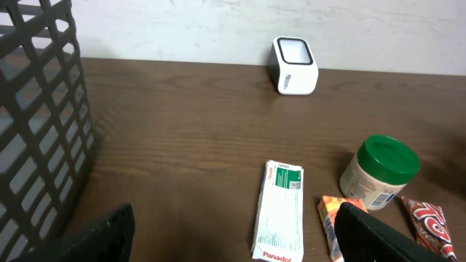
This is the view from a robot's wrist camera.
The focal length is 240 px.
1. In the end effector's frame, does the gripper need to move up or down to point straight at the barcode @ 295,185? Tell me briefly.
Move down.
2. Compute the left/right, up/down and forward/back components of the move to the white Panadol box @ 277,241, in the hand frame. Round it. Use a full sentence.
The fingertips need to go 2 in to the right, 6 in down and 4 in forward.
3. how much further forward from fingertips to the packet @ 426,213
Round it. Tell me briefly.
6 in.
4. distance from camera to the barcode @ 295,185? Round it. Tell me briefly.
The camera is 12 in from the barcode @ 295,185.
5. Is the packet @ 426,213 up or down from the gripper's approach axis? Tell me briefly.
You'd move down.
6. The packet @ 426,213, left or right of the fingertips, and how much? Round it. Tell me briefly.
Close to 10 in to the right.
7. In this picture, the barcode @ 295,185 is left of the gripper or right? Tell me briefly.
From what I can see, right.
